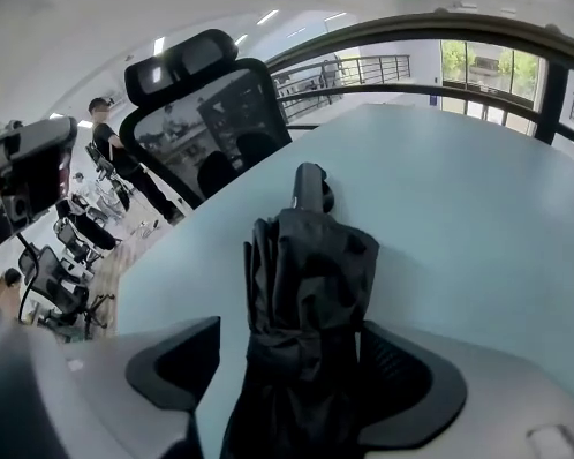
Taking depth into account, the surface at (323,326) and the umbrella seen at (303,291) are 0.023 m apart.
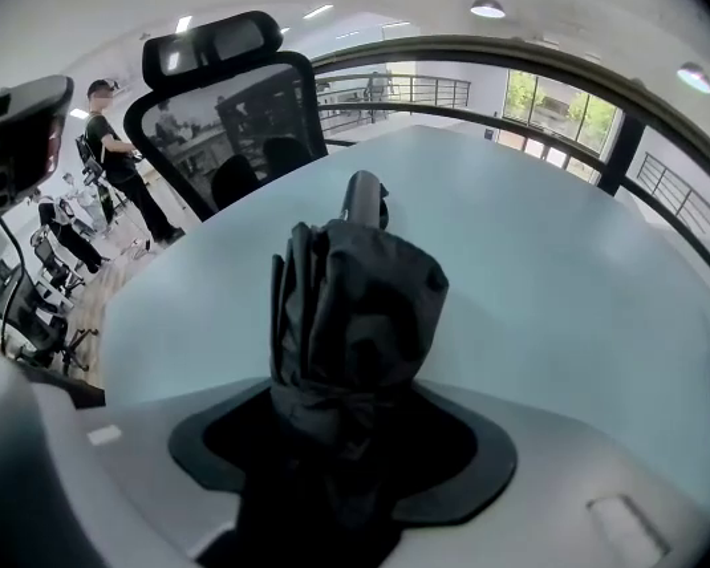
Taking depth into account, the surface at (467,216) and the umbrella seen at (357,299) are 0.180 m apart.
